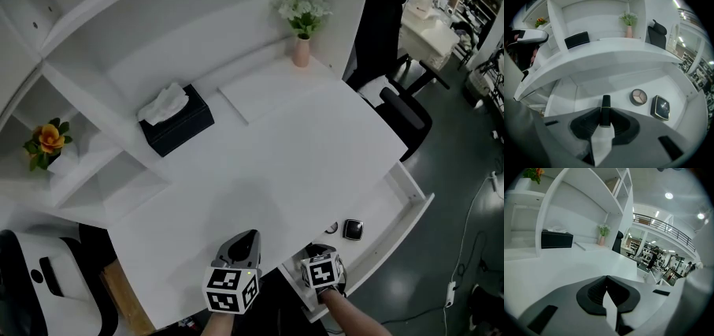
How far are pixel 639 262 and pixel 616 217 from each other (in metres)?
3.390

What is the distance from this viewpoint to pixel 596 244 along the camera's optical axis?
0.679 m

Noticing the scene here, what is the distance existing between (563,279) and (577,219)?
519mm

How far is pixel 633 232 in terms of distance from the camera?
4280 mm

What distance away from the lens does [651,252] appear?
11.714 ft

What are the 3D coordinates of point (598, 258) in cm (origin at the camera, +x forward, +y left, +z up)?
(34.8, 6.8, -4.4)

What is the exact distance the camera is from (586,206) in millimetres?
411

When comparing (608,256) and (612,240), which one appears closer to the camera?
(608,256)

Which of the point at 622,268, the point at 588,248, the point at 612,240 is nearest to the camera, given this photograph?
the point at 622,268

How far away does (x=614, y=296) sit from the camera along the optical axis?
7.8cm

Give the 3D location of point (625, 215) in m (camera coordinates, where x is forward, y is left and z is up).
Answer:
(1.271, -0.487, 1.036)

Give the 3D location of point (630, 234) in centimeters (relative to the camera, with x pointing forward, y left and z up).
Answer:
(441.9, -198.1, 158.4)

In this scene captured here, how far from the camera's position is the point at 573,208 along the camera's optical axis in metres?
0.324

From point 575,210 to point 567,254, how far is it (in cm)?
40.9

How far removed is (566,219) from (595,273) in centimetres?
49.0

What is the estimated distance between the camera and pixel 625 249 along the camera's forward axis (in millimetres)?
1694

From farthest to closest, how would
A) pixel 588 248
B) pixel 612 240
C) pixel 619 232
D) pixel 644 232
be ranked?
1. pixel 644 232
2. pixel 619 232
3. pixel 612 240
4. pixel 588 248

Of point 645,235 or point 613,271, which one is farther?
point 645,235

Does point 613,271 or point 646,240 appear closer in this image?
point 613,271

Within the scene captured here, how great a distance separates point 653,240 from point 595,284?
5.392 metres

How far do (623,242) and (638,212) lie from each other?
384.2 centimetres

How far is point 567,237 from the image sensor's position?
0.947 ft

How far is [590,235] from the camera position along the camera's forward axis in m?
0.616
